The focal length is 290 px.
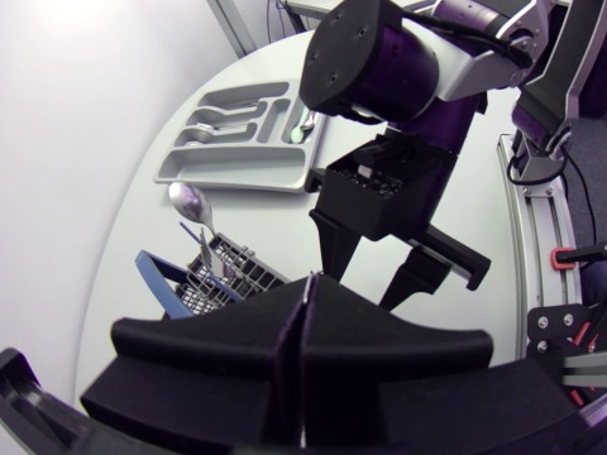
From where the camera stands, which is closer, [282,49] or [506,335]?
[506,335]

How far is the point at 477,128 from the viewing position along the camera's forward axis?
42.1 centimetres

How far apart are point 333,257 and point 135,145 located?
76.5 centimetres

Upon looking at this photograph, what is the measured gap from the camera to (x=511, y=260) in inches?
12.56

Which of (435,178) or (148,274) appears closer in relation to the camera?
(435,178)

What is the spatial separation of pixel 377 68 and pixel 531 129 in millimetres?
281

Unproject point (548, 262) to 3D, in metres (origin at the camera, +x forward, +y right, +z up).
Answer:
(0.262, 0.306, -0.052)

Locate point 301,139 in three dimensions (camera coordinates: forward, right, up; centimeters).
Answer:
(53.0, -0.5, 16.7)

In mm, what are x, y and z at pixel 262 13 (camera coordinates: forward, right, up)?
(1149, -232, 1078)

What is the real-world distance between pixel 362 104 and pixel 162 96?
908 millimetres

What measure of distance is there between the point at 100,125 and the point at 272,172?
53.1 centimetres

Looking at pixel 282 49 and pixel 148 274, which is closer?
pixel 148 274

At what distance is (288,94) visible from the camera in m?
0.558

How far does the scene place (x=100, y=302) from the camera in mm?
557

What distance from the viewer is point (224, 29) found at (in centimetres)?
74.0

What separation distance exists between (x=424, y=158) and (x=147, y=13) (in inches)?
39.46

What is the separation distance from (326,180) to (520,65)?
0.143m

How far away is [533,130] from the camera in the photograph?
246 millimetres

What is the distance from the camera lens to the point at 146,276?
24.1 centimetres

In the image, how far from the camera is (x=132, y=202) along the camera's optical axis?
66.5 cm

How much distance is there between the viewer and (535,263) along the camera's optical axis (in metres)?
0.274

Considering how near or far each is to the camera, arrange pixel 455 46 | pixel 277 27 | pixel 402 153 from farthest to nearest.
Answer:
pixel 277 27
pixel 402 153
pixel 455 46

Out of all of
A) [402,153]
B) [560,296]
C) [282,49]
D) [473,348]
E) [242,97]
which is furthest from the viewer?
[282,49]
